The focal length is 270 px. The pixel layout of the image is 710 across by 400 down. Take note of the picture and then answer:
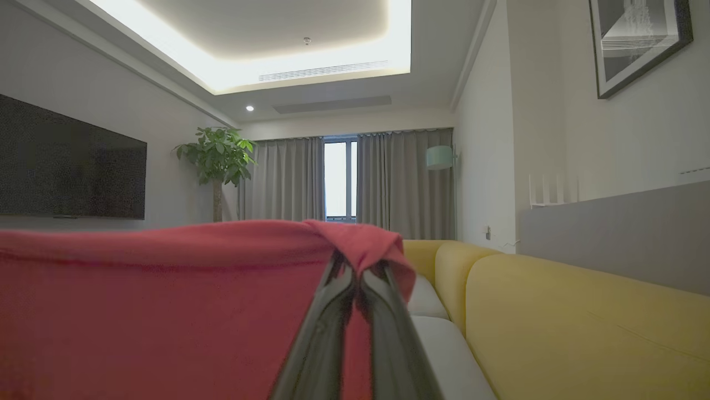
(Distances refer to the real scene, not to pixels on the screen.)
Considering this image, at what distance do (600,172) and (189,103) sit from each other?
362.7 cm

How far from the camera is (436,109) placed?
11.184ft

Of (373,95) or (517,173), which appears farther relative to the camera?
(373,95)

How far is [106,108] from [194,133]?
957 mm

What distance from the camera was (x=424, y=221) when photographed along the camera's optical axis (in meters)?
3.415

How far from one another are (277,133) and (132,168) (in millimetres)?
1836

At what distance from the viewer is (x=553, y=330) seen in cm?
53.3

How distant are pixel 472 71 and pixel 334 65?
1.382 metres

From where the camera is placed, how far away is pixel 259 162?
381.4 cm

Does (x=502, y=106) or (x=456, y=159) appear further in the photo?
(x=456, y=159)

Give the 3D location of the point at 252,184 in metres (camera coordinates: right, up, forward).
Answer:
(-1.430, 0.526, 3.801)

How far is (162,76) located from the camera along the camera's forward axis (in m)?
2.643

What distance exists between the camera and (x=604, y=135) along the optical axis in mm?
1164

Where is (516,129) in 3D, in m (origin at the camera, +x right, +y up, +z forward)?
(0.894, 0.516, 1.503)

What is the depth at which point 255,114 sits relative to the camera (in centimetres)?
364.4

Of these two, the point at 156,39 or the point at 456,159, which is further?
the point at 456,159

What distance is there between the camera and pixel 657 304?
1.309ft
